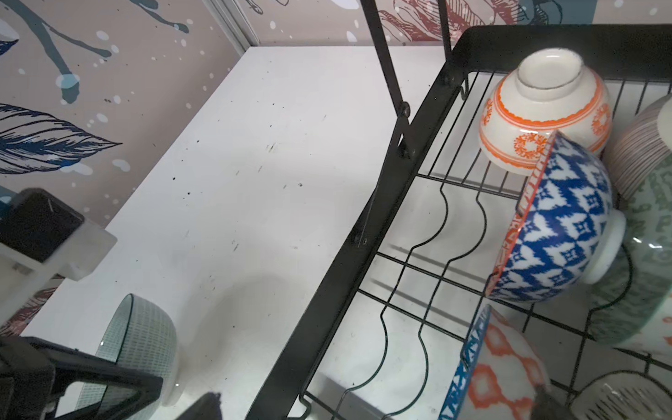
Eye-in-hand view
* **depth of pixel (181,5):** 64.5 centimetres
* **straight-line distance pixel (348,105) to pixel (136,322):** 35.2 centimetres
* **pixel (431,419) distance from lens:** 22.0 centimetres
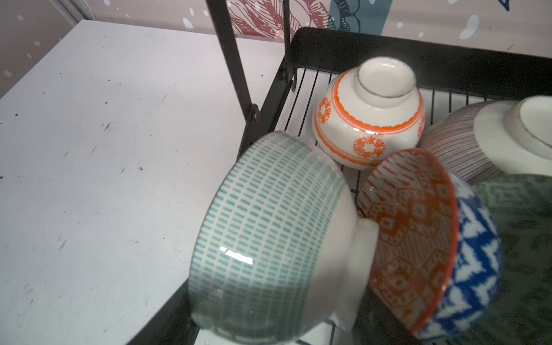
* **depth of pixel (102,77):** 33.5 centimetres
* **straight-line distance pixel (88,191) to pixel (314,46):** 32.9 centimetres
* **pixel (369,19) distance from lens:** 30.7 centimetres
